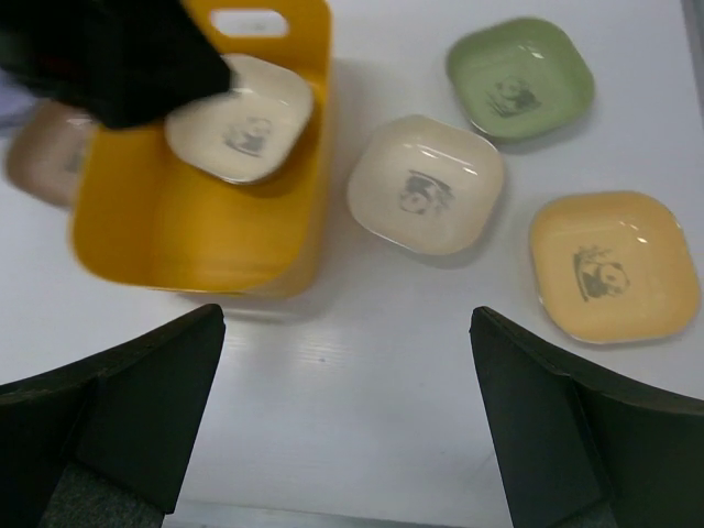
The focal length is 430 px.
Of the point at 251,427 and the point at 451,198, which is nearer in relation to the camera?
the point at 251,427

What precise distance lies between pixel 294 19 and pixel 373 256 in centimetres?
26.2

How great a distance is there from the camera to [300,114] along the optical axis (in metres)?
0.466

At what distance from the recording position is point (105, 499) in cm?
8.3

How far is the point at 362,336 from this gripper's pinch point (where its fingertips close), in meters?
0.286

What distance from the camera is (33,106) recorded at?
50.7cm

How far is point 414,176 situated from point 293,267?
0.198 meters

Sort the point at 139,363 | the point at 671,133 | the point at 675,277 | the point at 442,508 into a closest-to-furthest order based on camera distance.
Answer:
the point at 139,363, the point at 442,508, the point at 675,277, the point at 671,133

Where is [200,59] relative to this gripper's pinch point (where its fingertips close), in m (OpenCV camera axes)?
(-0.072, -0.116, 0.058)

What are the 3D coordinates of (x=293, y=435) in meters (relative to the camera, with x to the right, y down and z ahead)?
(-0.065, 0.165, 0.408)

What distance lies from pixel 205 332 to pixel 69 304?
1.387ft

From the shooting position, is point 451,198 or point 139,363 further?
point 451,198

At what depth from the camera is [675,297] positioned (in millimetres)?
407

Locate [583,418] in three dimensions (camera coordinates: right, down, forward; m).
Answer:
(0.038, 0.027, 0.073)

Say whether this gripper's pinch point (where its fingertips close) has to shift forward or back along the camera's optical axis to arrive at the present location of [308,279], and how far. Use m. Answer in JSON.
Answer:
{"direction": "forward", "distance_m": 0.280}

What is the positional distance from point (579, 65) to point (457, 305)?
0.298m

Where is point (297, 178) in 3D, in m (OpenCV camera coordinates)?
(-0.071, -0.091, 0.480)

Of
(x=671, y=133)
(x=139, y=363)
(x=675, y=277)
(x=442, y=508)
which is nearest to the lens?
(x=139, y=363)

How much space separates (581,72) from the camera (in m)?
0.467

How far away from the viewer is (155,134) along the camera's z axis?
468mm

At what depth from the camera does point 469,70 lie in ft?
1.649

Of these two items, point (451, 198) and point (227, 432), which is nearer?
point (227, 432)

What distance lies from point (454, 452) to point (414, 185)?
27.2cm

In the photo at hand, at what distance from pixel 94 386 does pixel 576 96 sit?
0.529 m

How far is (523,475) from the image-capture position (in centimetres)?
10.1

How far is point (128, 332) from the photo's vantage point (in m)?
0.447

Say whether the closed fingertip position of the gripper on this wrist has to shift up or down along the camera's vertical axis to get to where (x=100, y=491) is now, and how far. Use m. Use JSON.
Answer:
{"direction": "down", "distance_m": 0.025}
